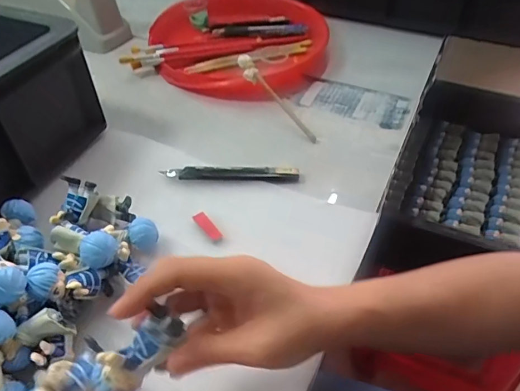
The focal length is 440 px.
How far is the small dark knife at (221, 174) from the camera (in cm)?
45.2
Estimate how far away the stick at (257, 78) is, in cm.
52.0
